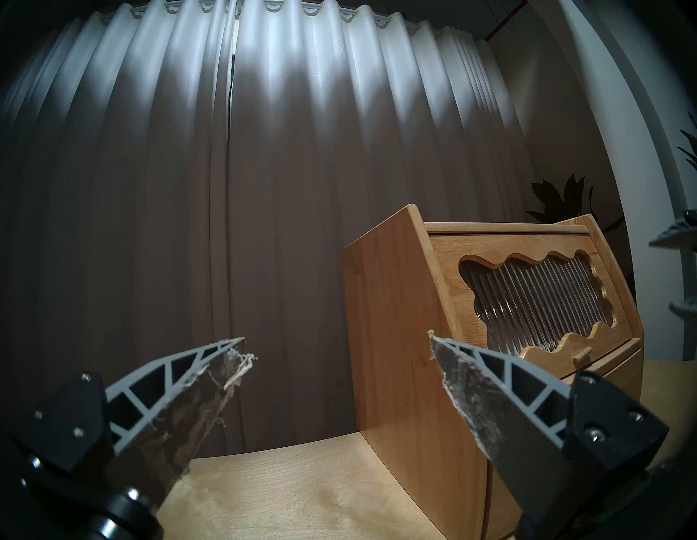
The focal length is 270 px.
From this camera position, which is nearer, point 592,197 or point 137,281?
point 137,281

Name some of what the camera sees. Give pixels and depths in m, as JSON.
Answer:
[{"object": "cabinet", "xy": [395, 339], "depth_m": 0.353}]

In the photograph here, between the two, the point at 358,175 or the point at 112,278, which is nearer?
the point at 112,278

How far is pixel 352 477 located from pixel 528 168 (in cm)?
201.3

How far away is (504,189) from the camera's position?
4.980ft

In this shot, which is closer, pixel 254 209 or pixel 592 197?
pixel 254 209

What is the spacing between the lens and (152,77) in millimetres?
1018

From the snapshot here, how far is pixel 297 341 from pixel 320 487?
0.707m

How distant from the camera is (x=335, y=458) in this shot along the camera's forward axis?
0.438 metres

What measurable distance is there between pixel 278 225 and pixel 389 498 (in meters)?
0.994

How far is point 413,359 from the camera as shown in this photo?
30.9cm

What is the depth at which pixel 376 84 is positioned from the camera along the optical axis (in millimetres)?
1388

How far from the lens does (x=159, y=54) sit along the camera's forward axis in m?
1.047

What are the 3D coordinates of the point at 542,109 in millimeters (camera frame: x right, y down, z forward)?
(1354, -1091, 1538)

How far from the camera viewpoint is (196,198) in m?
1.001

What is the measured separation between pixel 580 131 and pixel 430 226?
5.981 ft

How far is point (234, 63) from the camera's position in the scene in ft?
3.809

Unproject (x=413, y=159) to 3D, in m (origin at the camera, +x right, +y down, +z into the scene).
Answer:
(0.375, -0.595, 1.400)
